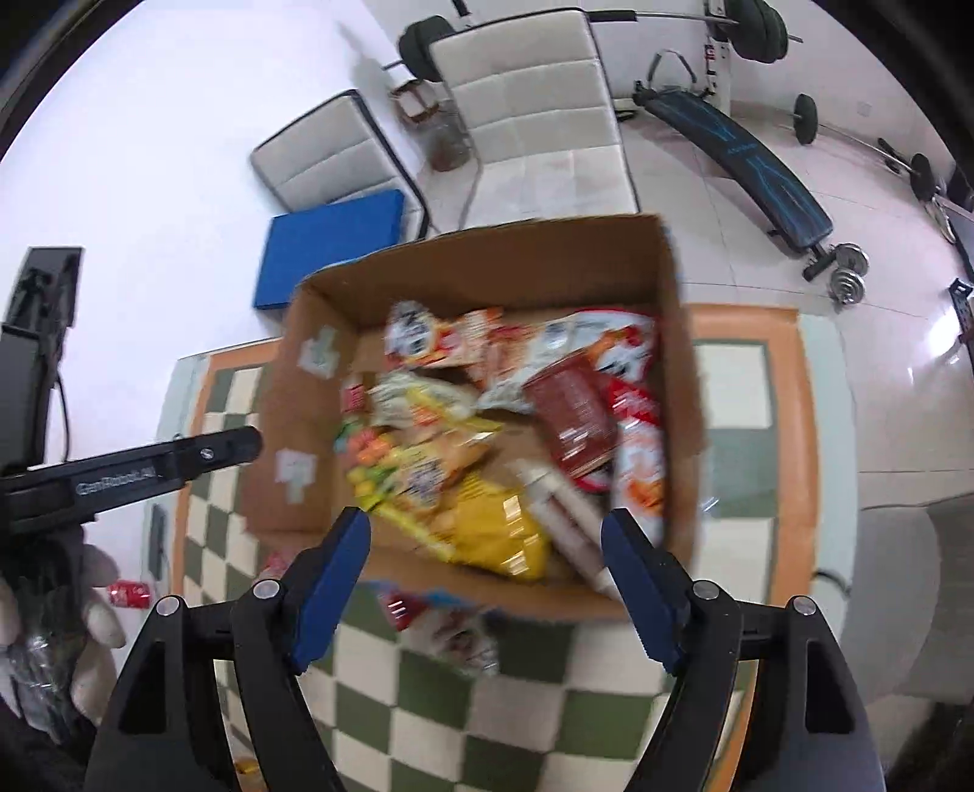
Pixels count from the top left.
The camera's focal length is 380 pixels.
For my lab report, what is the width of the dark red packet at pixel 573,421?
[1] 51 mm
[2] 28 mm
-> [1] 51 mm
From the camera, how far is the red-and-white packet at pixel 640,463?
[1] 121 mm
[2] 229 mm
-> [2] 229 mm
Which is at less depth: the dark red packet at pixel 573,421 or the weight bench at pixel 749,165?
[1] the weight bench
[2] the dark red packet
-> [2] the dark red packet
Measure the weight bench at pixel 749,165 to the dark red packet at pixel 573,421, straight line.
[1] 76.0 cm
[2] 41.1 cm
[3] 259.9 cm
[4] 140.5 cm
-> [4] 140.5 cm
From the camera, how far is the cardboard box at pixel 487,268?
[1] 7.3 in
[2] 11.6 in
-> [2] 11.6 in
